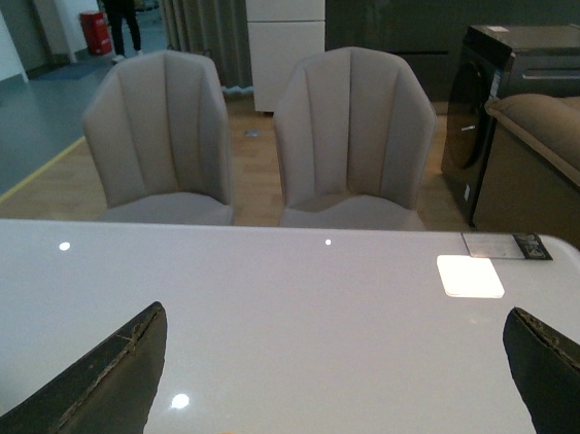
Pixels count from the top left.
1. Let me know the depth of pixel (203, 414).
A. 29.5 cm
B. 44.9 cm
B
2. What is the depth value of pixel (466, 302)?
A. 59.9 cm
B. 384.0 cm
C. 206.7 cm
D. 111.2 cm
A
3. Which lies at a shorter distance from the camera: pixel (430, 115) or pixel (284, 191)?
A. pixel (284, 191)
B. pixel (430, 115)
B
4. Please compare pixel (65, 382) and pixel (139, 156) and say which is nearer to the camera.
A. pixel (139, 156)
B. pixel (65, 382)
B
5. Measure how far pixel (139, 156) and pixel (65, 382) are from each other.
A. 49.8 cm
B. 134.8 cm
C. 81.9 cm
B
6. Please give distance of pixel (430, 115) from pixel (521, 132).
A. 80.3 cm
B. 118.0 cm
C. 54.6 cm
C
